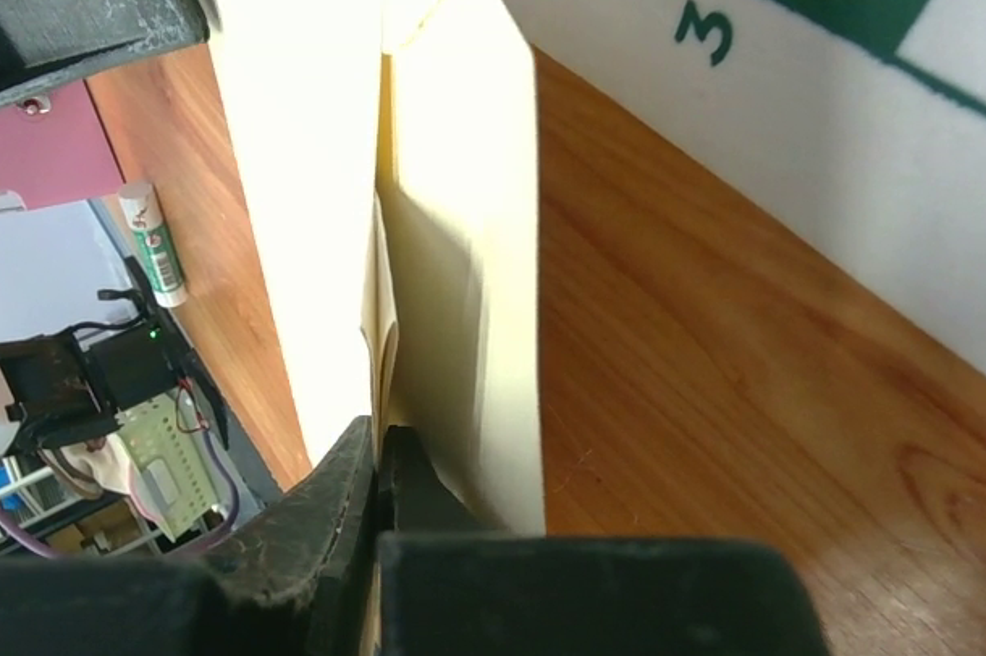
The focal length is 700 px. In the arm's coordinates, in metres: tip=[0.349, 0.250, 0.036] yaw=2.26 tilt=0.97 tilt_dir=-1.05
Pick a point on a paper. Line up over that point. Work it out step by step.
Paper: pixel (379, 438)
Spot straight below the gripper: (467, 390)
Gap right in the image ≈ 0.013 m (measured in the arm's xy plane; from this camera angle, the point appears left of the landing spot)
Gap up in the image ≈ 0.015 m (measured in the arm's xy plane; from this camera angle, the point appears below the landing spot)
Image right, in the arm's axes = (cos(yaw), sin(yaw)) = (cos(2.26), sin(2.26)) = (-0.636, 0.772)
Image up, in the arm's axes = (-sin(yaw), cos(yaw)) = (-0.772, -0.636)
Move = gap right · image right + gap up · image up = 0.013 · (-0.636, 0.772) + 0.015 · (-0.772, -0.636) = (-0.020, 0.000) m
New position = tip + move = (0.349, 0.250) + (-0.020, 0.000) = (0.329, 0.250) m
Distance to move = √((-0.020)² + 0.000²) = 0.02000 m
Lined up before the move (within 0.02 m)? 0.02000 ≥ 0.02, so no
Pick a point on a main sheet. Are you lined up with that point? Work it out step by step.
Main sheet: pixel (299, 209)
Spot straight below the gripper: (467, 390)
Gap right in the image ≈ -0.066 m
Gap up in the image ≈ 0.017 m
Image right, in the arm's axes = (cos(yaw), sin(yaw)) = (cos(2.26), sin(2.26)) = (-0.636, 0.772)
Image up, in the arm's axes = (-sin(yaw), cos(yaw)) = (-0.772, -0.636)
Move = gap right · image right + gap up · image up = -0.066 · (-0.636, 0.772) + 0.017 · (-0.772, -0.636) = (0.029, -0.062) m
New position = tip + move = (0.349, 0.250) + (0.029, -0.062) = (0.378, 0.188) m
Distance to move = √(0.029² + (-0.062)²) = 0.068 m
Lined up (within 0.02 m)? 0.068 ≥ 0.02, so no
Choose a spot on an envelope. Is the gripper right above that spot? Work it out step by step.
Envelope: pixel (461, 209)
Spot straight below the gripper: (467, 390)
Gap right in the image ≈ 0.010 m
Gap up in the image ≈ 0.056 m
Image right, in the arm's axes = (cos(yaw), sin(yaw)) = (cos(2.26), sin(2.26)) = (-0.636, 0.772)
Image up, in the arm's axes = (-sin(yaw), cos(yaw)) = (-0.772, -0.636)
Move = gap right · image right + gap up · image up = 0.010 · (-0.636, 0.772) + 0.056 · (-0.772, -0.636) = (-0.050, -0.028) m
New position = tip + move = (0.349, 0.250) + (-0.050, -0.028) = (0.299, 0.222) m
Distance to move = √((-0.050)² + (-0.028)²) = 0.057 m
Lined up (within 0.02 m)? 0.057 ≥ 0.02, so no
